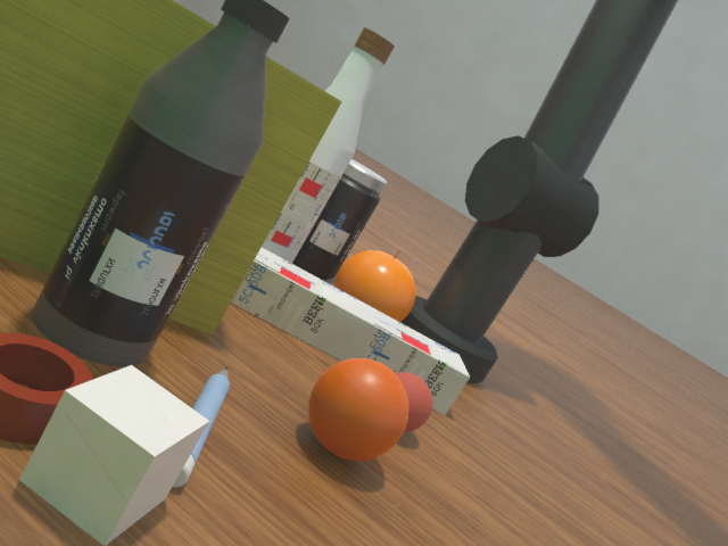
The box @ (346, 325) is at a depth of 508 mm.
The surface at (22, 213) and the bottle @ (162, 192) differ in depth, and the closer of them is the bottle @ (162, 192).
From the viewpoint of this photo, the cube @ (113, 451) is 225 mm away.
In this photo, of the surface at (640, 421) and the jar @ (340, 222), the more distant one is the surface at (640, 421).
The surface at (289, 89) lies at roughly 387 mm from the camera.
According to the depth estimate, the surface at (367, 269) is 597 mm from the camera.
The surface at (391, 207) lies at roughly 1771 mm from the camera.
